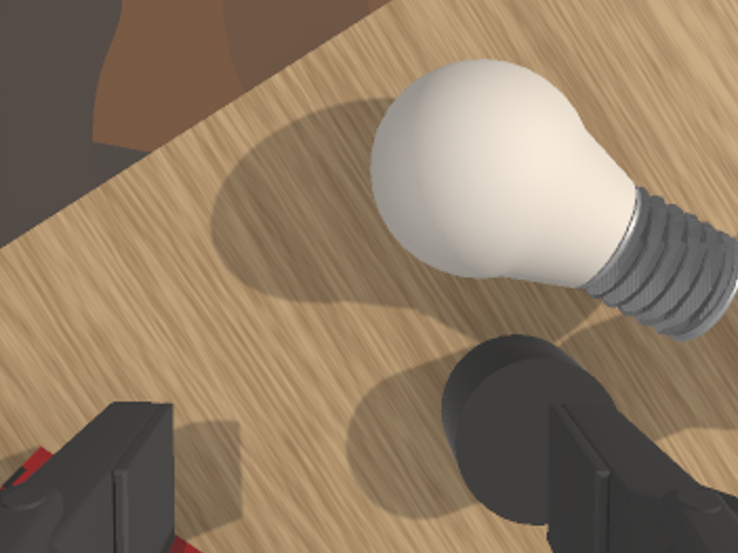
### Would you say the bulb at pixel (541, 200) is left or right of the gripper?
Right

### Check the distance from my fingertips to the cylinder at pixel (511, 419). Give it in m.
Approximately 0.051m

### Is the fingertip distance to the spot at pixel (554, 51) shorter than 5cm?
No

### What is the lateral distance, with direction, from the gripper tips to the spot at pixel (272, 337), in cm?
Left by 2.1cm

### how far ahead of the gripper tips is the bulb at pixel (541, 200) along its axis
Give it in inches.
Approximately 0.7in

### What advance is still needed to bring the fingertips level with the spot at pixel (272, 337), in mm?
Approximately 58mm

